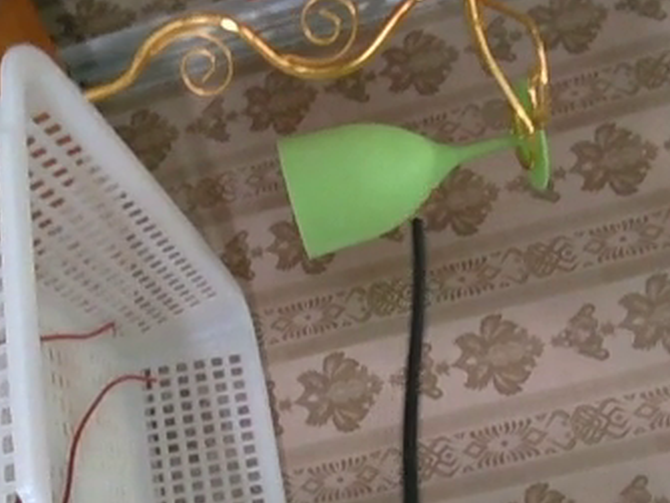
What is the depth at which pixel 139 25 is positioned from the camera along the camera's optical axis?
75.6 centimetres

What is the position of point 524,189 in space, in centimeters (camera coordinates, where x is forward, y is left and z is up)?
(68.1, -16.2, 5.2)

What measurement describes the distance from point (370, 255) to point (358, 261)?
12mm

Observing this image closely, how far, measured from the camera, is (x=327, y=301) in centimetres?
67.6

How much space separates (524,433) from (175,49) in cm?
46.8

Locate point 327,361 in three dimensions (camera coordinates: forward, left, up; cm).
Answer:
(65.7, 0.6, -9.4)

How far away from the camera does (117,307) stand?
0.546 meters

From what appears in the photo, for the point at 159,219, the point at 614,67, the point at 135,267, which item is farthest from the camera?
the point at 614,67

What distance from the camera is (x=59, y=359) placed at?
19.58 inches

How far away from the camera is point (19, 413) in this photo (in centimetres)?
25.4

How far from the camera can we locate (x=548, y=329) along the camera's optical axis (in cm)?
63.4

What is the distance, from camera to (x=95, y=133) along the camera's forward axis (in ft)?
1.311

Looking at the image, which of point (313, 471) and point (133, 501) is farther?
point (313, 471)

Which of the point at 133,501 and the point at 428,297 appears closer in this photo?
the point at 133,501

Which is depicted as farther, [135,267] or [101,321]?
[101,321]

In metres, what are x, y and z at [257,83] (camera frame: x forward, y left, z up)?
(0.767, 0.073, 0.158)

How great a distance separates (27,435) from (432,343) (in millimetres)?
436

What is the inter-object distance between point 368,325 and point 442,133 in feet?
0.614

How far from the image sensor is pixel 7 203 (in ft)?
0.950

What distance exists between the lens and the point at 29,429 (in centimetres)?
25.2

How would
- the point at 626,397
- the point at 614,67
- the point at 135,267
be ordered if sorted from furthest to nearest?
1. the point at 614,67
2. the point at 626,397
3. the point at 135,267

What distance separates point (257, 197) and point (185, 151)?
0.293ft

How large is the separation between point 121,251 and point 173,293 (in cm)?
7.7
